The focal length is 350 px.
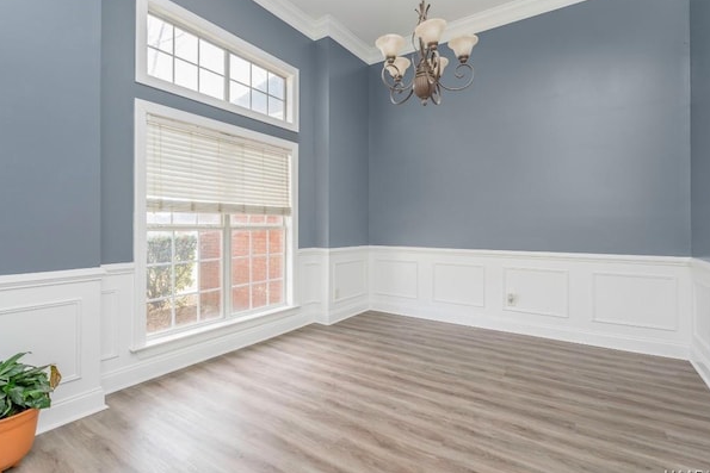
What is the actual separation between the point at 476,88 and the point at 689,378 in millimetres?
3427

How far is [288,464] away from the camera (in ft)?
5.81

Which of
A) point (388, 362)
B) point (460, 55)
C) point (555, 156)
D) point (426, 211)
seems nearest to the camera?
point (460, 55)

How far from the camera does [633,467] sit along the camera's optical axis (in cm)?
171

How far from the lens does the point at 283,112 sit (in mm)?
4054

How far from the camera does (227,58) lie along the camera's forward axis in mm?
3395

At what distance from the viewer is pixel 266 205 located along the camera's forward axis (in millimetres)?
3764

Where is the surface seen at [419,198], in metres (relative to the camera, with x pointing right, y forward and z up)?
(0.86, 4.64, 0.51)

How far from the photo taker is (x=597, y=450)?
6.04ft

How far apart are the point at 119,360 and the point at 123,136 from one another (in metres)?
1.64

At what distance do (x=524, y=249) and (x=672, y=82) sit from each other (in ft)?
6.55

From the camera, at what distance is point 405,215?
15.6ft

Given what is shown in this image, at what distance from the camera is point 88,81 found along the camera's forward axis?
89.2 inches

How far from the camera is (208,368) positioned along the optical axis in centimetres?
295

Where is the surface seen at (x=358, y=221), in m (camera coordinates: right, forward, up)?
(0.05, 4.87, 0.22)

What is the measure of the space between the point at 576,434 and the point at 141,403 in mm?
2740

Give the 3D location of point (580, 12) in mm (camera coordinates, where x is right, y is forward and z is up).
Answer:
(2321, 3569, 2306)

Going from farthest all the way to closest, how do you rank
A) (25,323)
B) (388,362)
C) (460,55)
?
(388,362)
(460,55)
(25,323)

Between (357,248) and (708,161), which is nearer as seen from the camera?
(708,161)

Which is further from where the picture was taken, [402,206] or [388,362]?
[402,206]

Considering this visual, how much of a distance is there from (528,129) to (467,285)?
191 centimetres

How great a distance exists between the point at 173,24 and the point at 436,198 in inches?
129
